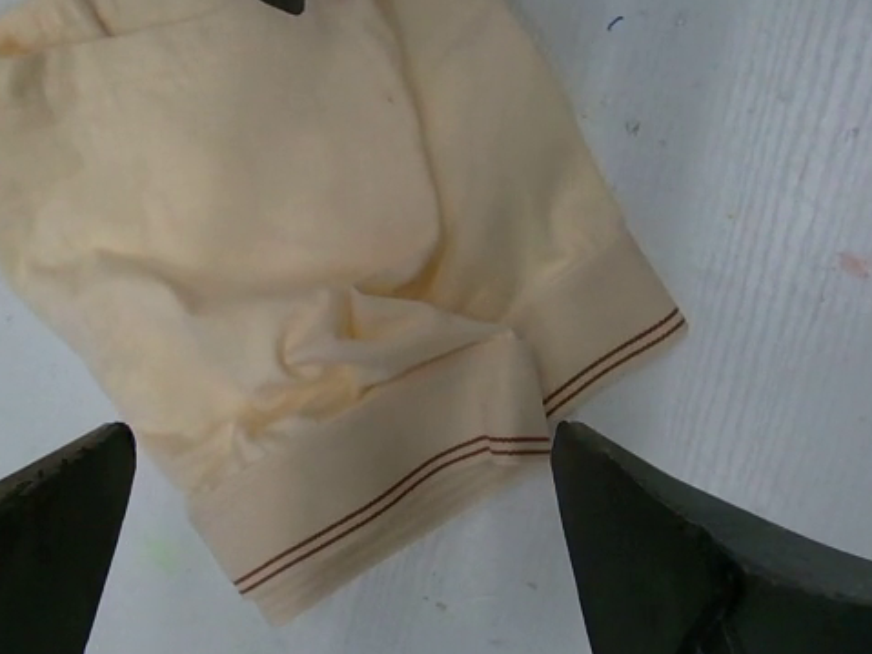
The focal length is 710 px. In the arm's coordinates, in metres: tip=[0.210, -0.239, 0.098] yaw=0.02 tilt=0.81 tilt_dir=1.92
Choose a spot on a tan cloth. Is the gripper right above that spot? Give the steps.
Tan cloth: at (326, 241)
Spot straight below the gripper: (425, 377)
Gap right in the image ≈ -0.037 m
Gap up in the image ≈ 0.040 m
Image right, in the arm's axes = (cos(yaw), sin(yaw)) = (cos(0.02), sin(0.02)) = (1.000, 0.020)
Image up, in the arm's axes = (-sin(yaw), cos(yaw)) = (-0.020, 1.000)
Move = gap right · image right + gap up · image up = -0.037 · (1.000, 0.020) + 0.040 · (-0.020, 1.000) = (-0.038, 0.039) m
New position = tip + move = (0.210, -0.239) + (-0.038, 0.039) = (0.172, -0.200) m
Distance to move = √((-0.038)² + 0.039²) = 0.054 m
Lined up (within 0.02 m)? 0.054 ≥ 0.02, so no
